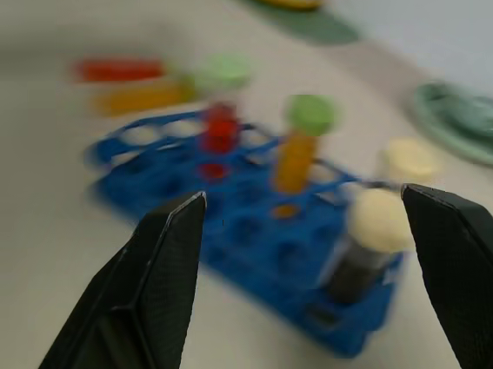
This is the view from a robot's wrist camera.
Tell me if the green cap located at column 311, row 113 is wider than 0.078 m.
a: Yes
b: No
b: No
